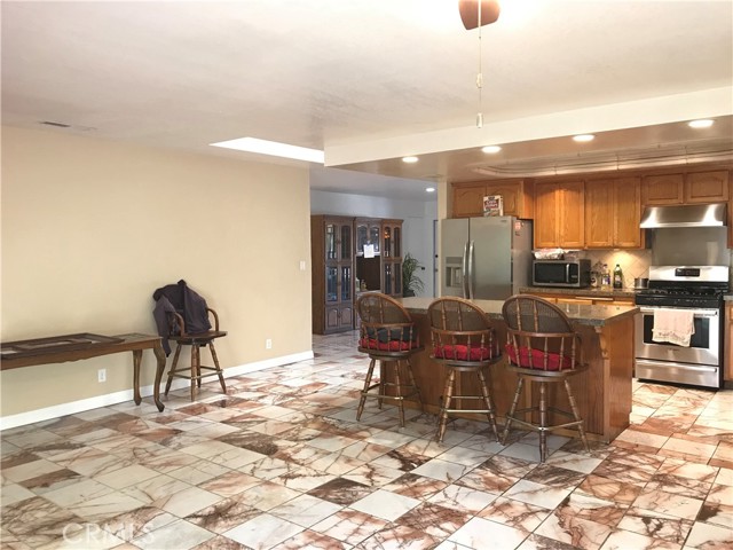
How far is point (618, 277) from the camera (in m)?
6.621
